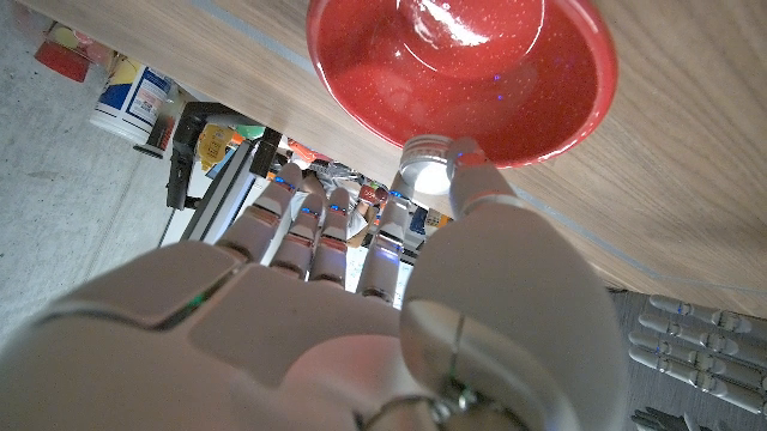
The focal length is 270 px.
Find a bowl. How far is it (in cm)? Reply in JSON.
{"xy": [491, 71], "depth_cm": 19.2}
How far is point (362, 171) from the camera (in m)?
0.539
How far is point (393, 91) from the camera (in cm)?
21.5
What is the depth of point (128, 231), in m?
1.380
